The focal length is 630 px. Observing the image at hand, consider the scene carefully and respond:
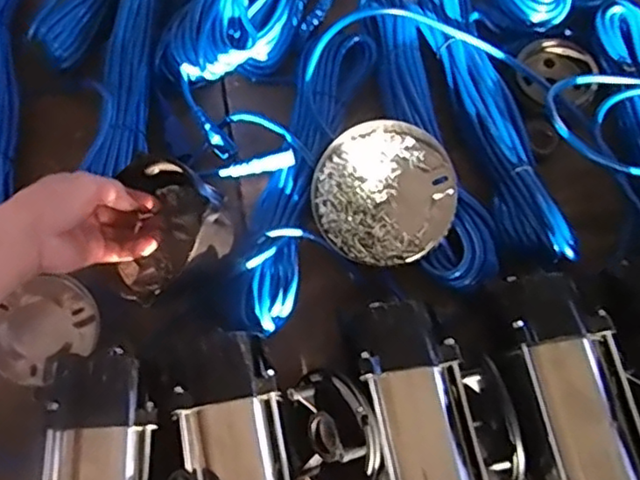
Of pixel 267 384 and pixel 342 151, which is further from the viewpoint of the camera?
pixel 342 151

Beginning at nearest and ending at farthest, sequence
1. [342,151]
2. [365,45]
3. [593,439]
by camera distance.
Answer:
[593,439]
[342,151]
[365,45]

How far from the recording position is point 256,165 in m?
0.620

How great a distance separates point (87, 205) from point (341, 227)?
0.233 metres

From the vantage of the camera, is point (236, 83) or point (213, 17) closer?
point (213, 17)

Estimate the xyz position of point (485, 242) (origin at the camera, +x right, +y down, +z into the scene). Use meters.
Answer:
(0.159, 0.002, 0.607)

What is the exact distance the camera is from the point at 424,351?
1.694 feet

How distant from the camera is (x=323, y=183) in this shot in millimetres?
606

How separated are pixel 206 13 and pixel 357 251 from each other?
11.59 inches

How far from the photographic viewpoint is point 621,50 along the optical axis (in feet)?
2.253

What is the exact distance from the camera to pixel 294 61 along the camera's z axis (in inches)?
28.20

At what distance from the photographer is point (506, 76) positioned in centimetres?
68.7

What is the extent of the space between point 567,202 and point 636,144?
0.297 ft

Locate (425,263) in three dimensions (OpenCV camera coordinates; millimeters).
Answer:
(102, 22, 607)

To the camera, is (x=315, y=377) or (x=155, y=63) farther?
(x=155, y=63)

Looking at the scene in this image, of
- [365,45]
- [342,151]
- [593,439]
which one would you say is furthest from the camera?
[365,45]

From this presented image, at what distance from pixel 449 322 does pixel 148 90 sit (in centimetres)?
40.2

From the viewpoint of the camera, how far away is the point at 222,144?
2.140 feet

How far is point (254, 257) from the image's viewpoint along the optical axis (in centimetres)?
58.0

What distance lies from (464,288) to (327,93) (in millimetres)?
255

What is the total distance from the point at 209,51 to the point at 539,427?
477 mm

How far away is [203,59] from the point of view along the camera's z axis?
0.648 meters

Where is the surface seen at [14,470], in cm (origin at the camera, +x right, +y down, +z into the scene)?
(-28.6, 21.6, 57.6)
